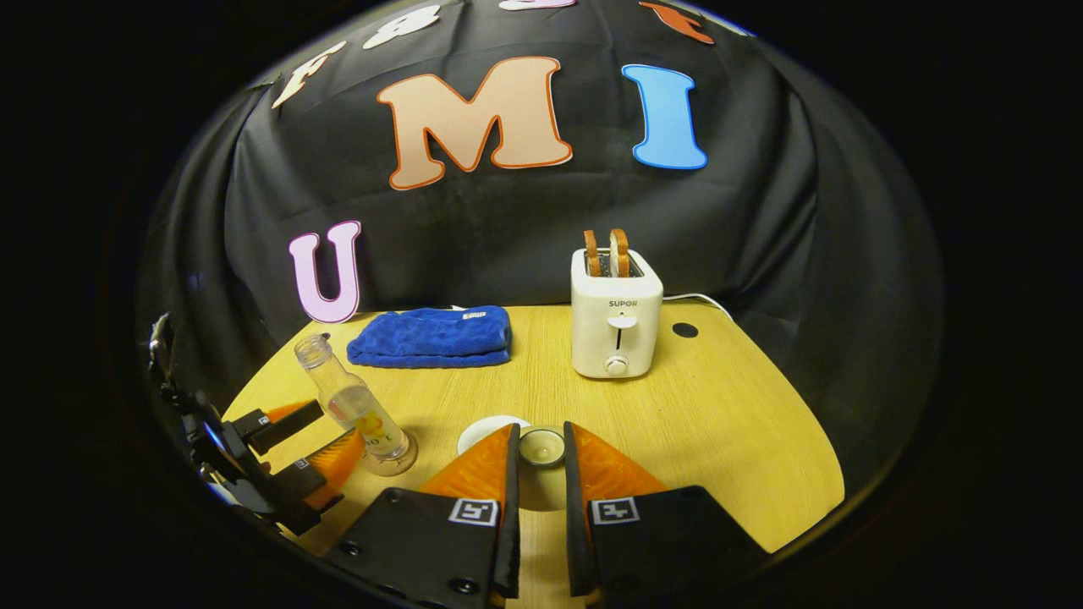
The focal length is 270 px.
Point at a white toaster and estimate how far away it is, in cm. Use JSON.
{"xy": [614, 301], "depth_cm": 33.7}
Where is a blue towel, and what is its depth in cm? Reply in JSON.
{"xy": [426, 337], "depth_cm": 51.5}
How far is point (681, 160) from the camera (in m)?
0.43
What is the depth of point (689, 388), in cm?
36.6
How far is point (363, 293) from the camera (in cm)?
66.7
